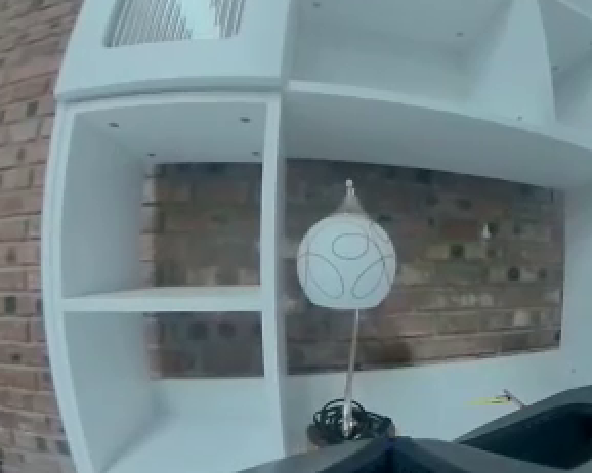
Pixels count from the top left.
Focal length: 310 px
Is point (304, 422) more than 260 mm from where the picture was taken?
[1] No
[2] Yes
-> 2
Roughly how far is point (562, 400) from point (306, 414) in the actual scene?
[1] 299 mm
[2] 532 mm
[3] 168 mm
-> 2
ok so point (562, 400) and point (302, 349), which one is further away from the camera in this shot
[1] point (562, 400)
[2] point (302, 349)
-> 2
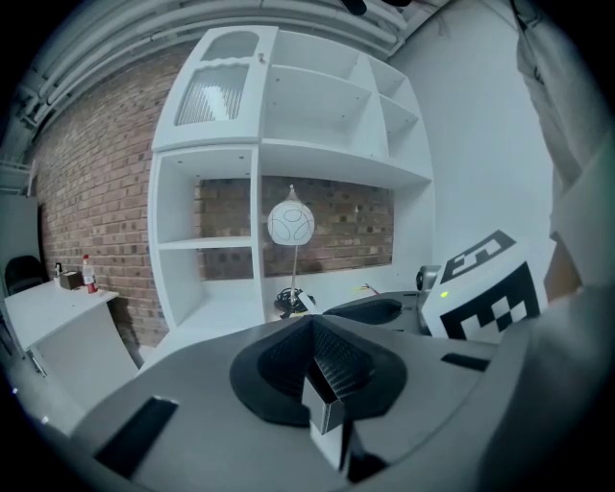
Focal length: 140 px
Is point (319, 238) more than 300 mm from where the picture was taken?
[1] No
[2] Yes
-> 2
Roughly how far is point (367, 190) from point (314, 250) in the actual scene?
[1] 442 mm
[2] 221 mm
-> 1
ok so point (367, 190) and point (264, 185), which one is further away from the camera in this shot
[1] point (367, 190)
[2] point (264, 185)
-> 1
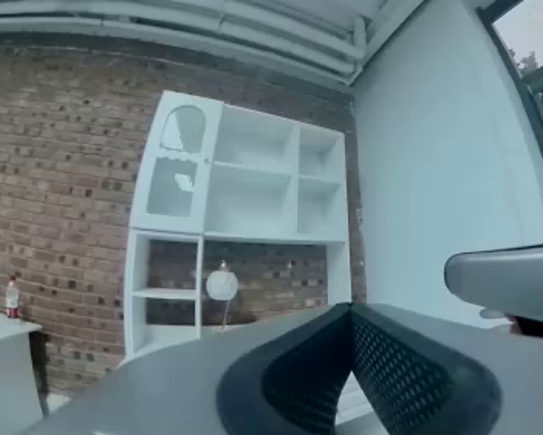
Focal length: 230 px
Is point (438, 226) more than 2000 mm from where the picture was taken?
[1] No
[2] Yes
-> 1
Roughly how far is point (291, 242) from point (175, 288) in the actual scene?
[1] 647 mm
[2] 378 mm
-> 1
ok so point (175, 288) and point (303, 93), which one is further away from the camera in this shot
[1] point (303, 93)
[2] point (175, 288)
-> 1
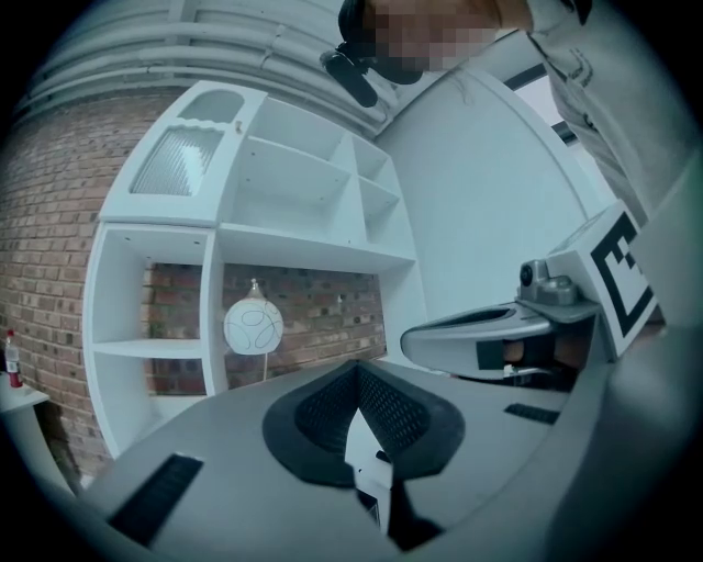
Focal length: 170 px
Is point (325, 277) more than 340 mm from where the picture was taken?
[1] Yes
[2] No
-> 1
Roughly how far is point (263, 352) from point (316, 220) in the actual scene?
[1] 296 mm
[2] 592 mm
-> 2
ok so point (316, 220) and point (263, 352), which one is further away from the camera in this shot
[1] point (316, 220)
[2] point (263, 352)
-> 1
